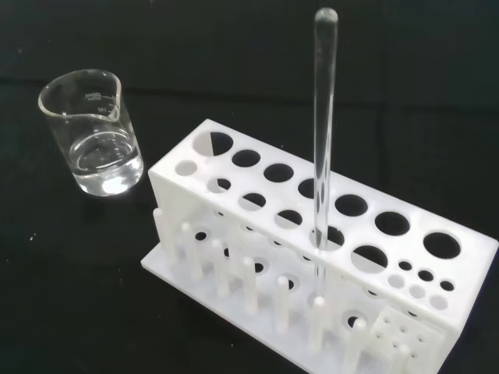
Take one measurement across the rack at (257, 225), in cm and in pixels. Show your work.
Real size ≈ 22.7 cm
Edges: (157, 204), (461, 331)
Size in the image = √((461 - 157)² + (331 - 204)²) = 329 px
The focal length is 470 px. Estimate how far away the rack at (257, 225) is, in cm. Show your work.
Distance = focal length × real size / size in the image = 470 × 22.7 / 329 = 32.4 cm
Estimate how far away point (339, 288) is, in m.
0.30
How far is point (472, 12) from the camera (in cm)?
65.1
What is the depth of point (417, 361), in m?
0.31
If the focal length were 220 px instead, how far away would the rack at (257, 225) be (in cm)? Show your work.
Distance = focal length × real size / size in the image = 220 × 22.7 / 329 = 15.2 cm
